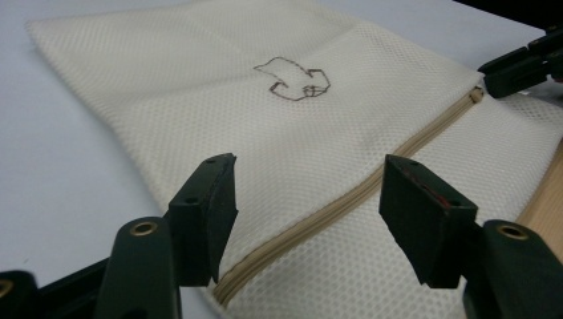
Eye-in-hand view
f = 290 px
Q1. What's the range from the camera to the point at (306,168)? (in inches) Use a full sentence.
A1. The point at (306,168) appears at a camera distance of 7.6 in.

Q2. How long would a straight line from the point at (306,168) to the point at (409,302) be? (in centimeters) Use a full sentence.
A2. The Euclidean distance from the point at (306,168) to the point at (409,302) measures 9.6 cm.

